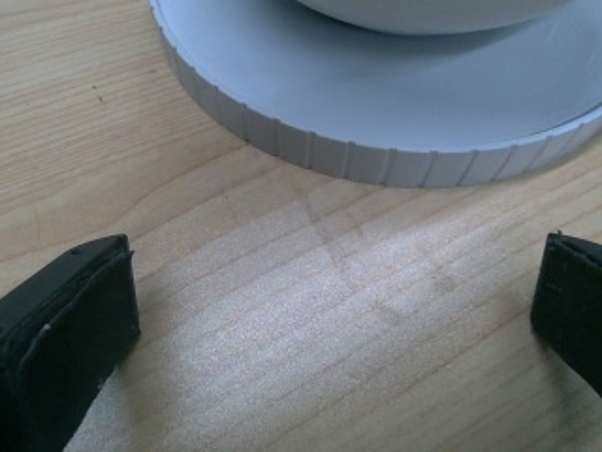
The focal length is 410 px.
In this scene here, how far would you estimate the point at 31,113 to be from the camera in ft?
0.526

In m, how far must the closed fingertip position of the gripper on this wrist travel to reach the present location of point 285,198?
0.039

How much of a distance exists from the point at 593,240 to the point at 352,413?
0.339 ft

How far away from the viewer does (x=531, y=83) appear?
0.152m

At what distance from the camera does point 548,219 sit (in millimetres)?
147

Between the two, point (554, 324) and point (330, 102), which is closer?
point (554, 324)

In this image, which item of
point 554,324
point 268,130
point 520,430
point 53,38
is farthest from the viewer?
point 53,38

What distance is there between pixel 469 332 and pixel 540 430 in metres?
0.031

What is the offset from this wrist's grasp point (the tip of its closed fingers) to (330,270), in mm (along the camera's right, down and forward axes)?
(3, 7, 22)

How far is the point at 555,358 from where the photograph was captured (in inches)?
4.94

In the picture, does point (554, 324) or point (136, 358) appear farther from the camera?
point (136, 358)

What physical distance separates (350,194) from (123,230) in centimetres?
8.1

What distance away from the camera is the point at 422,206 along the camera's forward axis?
0.148 meters

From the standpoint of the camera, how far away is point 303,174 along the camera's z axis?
152mm

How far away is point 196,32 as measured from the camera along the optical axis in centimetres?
15.6

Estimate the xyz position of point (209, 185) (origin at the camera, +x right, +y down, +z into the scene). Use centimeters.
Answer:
(-3.3, -1.5, 14.8)

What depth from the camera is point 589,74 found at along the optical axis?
0.507ft

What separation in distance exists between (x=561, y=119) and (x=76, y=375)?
16.4 centimetres

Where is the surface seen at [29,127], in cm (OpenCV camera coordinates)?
(-10.7, -3.9, 15.7)

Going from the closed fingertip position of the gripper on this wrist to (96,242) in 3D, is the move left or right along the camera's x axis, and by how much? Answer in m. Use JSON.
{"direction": "left", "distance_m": 0.049}

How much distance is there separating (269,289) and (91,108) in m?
0.106

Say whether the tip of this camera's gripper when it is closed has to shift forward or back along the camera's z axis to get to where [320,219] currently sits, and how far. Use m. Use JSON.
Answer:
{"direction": "forward", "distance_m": 0.030}

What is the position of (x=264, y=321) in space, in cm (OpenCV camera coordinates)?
(-1.2, 3.0, 12.7)

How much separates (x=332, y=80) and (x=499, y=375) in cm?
11.2

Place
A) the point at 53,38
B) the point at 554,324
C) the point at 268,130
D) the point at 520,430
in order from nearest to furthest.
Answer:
the point at 554,324 < the point at 520,430 < the point at 268,130 < the point at 53,38

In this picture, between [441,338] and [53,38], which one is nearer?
[441,338]

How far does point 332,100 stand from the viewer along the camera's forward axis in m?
0.145
